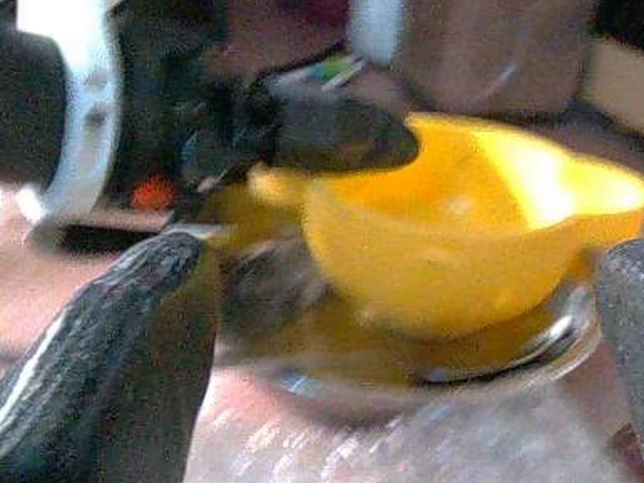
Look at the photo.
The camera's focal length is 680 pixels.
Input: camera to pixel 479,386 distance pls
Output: 18.1 cm.
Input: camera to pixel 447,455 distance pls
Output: 16.6 cm.
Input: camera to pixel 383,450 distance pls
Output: 16.8 cm.
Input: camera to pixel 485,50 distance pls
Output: 41.9 cm.
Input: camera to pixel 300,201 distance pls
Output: 22.8 cm.
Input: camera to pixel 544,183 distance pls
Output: 25.9 cm.
